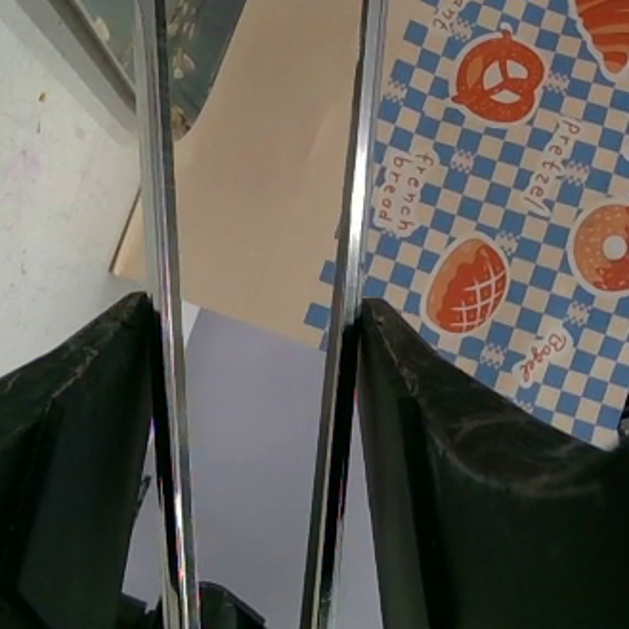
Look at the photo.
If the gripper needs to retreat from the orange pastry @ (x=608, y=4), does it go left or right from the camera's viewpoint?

left

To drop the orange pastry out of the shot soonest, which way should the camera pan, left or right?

left

